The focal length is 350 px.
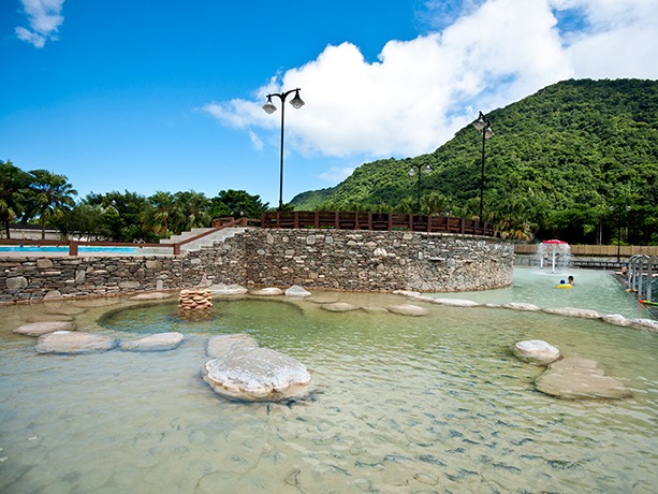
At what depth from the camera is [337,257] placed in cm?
1649

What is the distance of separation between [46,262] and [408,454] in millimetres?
13596

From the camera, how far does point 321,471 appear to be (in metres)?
3.51

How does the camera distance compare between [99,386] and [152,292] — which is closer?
[99,386]

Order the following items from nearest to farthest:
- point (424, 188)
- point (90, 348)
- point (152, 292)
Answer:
point (90, 348) → point (152, 292) → point (424, 188)

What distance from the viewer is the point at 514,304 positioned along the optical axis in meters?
13.0

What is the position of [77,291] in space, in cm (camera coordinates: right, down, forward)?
(-917, 163, 1277)

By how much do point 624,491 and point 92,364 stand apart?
763cm

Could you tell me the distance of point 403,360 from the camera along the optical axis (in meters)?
6.98

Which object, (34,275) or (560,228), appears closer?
(34,275)

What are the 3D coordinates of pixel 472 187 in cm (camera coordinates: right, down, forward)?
(2559, -1058, 6283)

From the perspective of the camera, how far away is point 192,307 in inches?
439

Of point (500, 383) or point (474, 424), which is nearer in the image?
point (474, 424)

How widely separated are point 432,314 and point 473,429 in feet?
23.8

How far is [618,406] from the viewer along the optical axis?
511 centimetres

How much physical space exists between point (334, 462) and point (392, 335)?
5355 mm

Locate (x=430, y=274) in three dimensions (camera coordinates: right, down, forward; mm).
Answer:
(4815, 1298, 16662)

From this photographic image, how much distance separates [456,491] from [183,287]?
46.8ft

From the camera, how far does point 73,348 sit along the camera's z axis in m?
7.03

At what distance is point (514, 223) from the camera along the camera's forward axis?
163 ft

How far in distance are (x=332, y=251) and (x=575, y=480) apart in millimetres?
13411

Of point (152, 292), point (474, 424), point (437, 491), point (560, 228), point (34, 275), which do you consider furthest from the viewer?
point (560, 228)

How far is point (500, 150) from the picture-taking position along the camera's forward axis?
2868 inches
